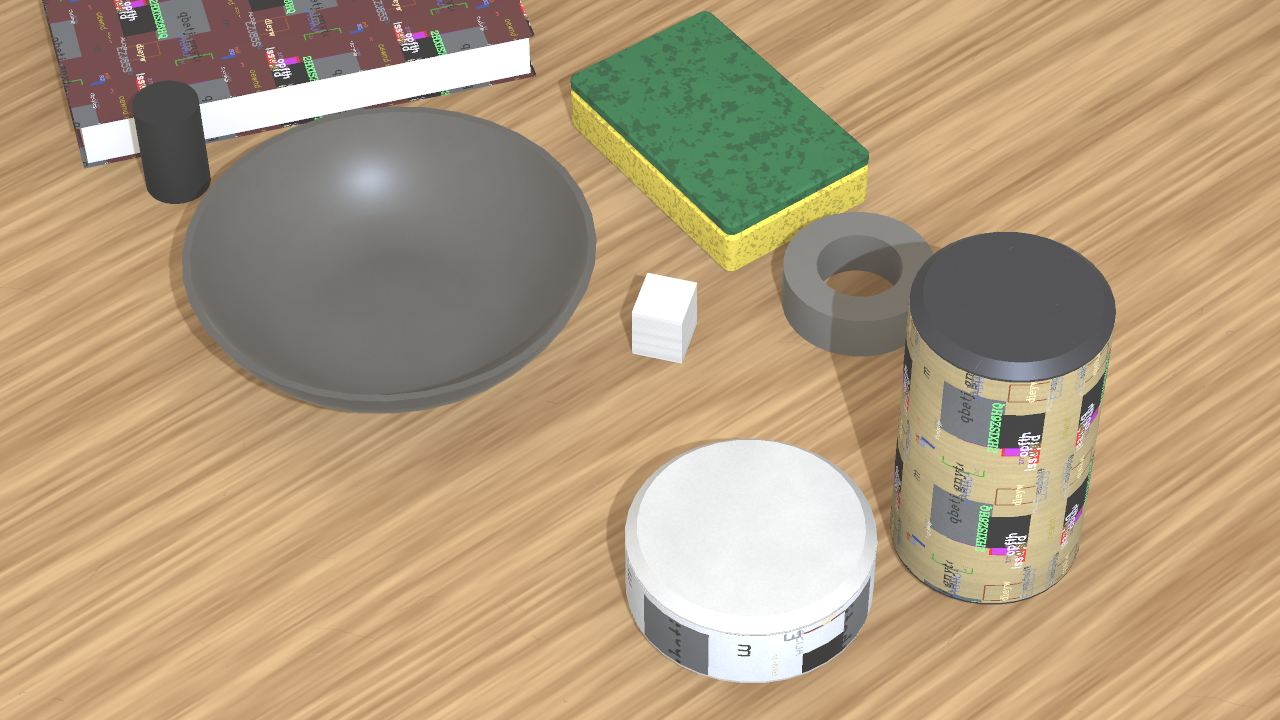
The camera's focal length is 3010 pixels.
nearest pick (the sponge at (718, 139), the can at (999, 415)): the can
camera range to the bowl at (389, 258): 114.1cm
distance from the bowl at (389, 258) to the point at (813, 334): 16.4cm
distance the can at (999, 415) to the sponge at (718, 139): 23.6cm
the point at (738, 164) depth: 114.3cm
